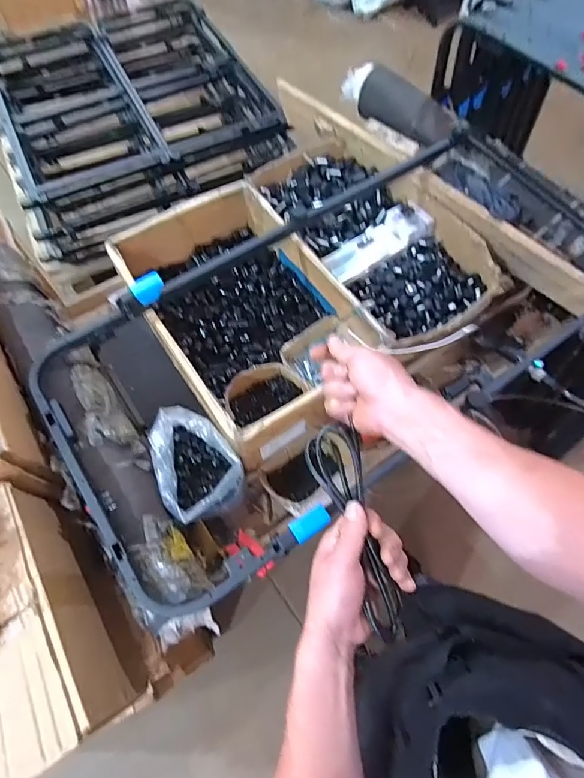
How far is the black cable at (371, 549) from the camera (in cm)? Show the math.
Edges: (329, 424), (387, 643)
Real span ≈ 25.2 cm
Span in pixels = √((387 − 329)² + (643 − 424)²) = 227 px
Focal length ≈ 420 px
Distance = focal length × real span ÷ span in pixels = 420 × 25.2 ÷ 227 = 46.6 cm
